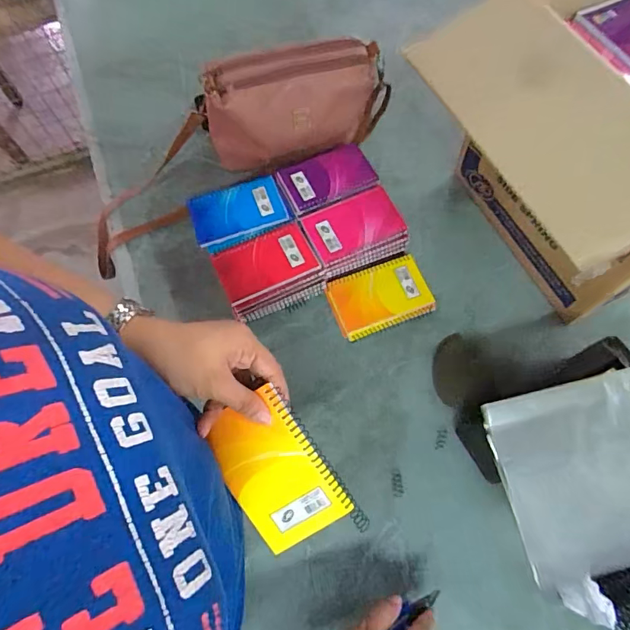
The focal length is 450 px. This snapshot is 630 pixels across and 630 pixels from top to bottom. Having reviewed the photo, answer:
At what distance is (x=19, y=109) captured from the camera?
151.1 cm

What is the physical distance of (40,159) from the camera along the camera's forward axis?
5.279 ft

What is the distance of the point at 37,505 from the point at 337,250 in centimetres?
48.7

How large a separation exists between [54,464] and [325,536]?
1.349ft

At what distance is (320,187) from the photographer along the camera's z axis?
655 mm

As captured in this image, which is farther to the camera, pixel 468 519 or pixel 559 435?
pixel 468 519

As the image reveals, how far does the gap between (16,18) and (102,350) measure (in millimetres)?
1462

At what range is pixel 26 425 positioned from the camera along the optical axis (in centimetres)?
19.0

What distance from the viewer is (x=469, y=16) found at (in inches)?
19.06

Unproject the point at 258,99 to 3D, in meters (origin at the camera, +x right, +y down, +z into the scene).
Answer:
(-0.078, -0.297, 0.624)

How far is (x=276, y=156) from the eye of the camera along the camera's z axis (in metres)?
0.704

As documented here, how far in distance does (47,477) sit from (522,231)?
608 mm

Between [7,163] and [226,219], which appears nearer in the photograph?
[226,219]

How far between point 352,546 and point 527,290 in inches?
16.39

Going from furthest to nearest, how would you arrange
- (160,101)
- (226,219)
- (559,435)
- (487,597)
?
(160,101) → (226,219) → (487,597) → (559,435)

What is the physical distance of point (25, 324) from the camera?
21.2 centimetres

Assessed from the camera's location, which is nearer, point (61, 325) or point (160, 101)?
point (61, 325)

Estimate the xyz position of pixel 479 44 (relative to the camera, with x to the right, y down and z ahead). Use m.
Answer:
(0.184, -0.302, 0.503)

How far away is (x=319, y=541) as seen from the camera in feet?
1.739

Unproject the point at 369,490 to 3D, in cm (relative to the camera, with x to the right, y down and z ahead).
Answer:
(6.7, 21.3, 54.9)

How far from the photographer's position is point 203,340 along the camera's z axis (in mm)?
340

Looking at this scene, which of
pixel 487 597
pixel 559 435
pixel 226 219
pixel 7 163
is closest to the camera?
pixel 559 435

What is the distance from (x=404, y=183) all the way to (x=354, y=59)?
192mm
